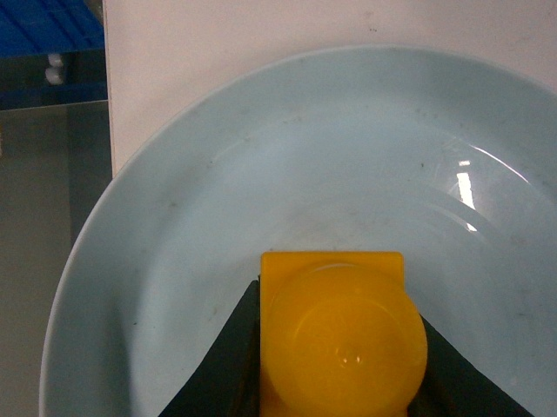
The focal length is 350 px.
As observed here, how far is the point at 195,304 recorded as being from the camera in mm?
108

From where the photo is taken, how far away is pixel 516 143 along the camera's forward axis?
0.109 metres

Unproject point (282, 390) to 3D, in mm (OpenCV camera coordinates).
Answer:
(0, 32, 65)

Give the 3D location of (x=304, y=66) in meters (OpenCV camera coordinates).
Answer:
(0.006, -0.044, 0.101)

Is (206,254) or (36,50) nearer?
(206,254)

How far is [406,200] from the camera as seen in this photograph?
11.2cm

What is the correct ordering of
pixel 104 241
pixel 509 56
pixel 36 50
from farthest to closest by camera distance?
pixel 36 50 → pixel 509 56 → pixel 104 241

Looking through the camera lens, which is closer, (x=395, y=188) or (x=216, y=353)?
(x=216, y=353)

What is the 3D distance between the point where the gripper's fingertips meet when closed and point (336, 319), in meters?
0.037

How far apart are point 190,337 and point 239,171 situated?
5.3 cm

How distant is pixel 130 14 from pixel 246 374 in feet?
0.418

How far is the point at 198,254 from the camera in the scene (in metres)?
0.110

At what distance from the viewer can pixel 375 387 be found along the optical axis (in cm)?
6.1

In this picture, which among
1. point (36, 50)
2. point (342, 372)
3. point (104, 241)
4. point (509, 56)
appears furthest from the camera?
point (36, 50)

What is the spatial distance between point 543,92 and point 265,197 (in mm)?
87

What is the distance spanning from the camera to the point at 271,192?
0.112 m

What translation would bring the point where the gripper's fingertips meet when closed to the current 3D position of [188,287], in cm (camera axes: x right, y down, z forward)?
(-3.8, -0.1, 0.8)

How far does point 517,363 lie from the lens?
105 mm

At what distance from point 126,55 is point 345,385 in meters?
0.125

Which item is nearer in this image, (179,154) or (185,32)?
(179,154)

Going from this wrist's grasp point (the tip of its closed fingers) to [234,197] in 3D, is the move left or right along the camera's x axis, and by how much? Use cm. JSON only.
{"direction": "left", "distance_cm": 2.4}

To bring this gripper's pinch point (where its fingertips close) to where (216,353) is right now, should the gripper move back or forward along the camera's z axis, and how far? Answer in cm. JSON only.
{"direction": "back", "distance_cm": 3.0}

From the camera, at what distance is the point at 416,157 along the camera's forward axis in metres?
0.113

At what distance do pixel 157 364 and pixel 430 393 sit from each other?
0.076 metres

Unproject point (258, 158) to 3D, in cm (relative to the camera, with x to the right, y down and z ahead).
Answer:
(-0.8, -1.9, 11.1)

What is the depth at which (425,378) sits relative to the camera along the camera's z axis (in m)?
0.068

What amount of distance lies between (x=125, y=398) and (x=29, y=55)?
2.419 feet
